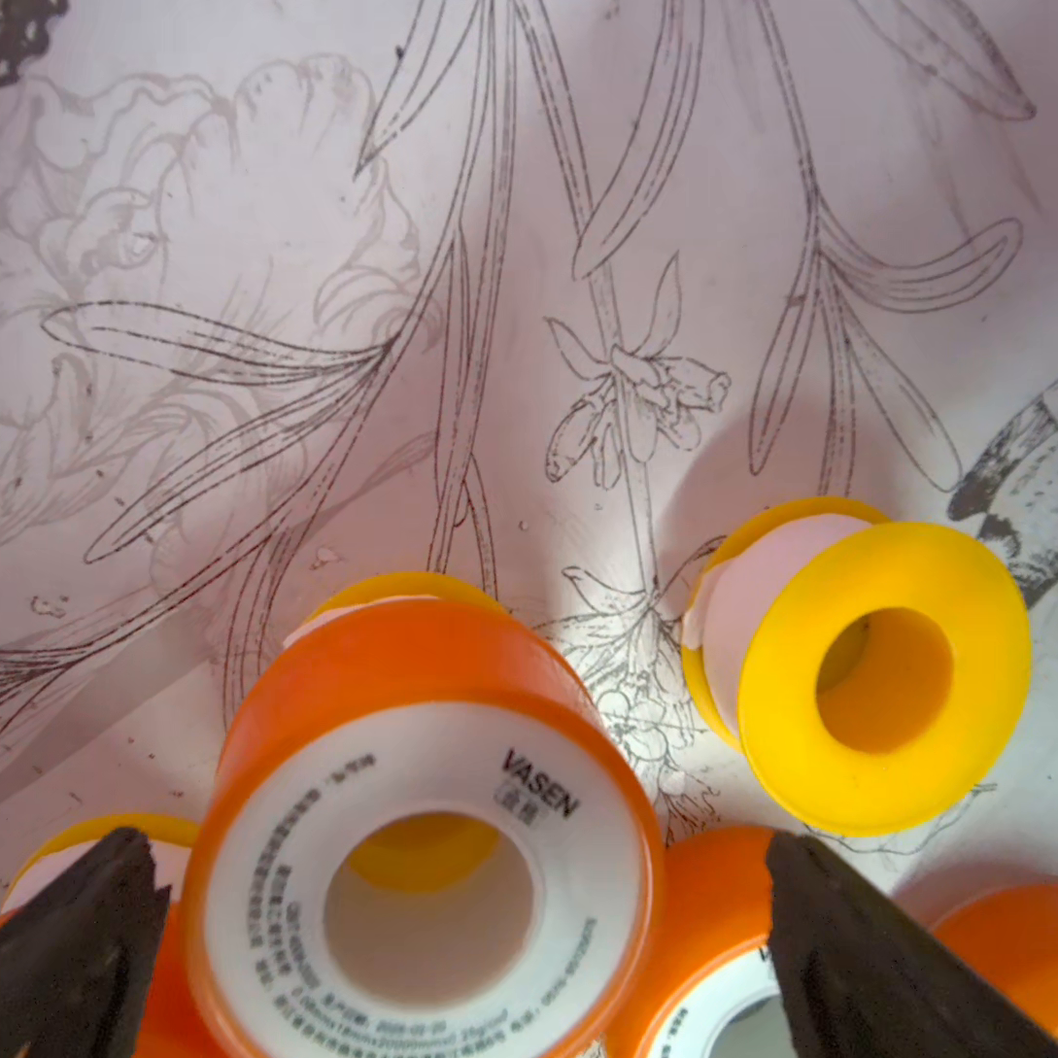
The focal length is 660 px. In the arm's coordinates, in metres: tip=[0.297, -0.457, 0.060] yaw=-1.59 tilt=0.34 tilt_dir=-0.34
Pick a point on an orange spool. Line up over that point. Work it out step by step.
Orange spool: at (425, 735)
Where the gripper would land: (445, 719)
Gap right in the image ~ -0.006 m
Gap up in the image ~ 0.024 m (measured parallel to the ground, though from here the point appears below the landing spot)
Image right, in the arm's axes = (cos(yaw), sin(yaw)) = (cos(-1.59), sin(-1.59)) = (-0.019, -1.000)
Image up, in the arm's axes = (-sin(yaw), cos(yaw)) = (1.000, -0.019)
Move = gap right * image right + gap up * image up = -0.006 * (-0.019, -1.000) + 0.024 * (1.000, -0.019) = (0.024, 0.006) m
New position = tip + move = (0.297, -0.457) + (0.024, 0.006) = (0.321, -0.451) m
Length of the move = sqrt(0.024**2 + 0.006**2) = 0.025 m
Lined up before the move (within 0.02 m)? 0.025 >= 0.02, so no
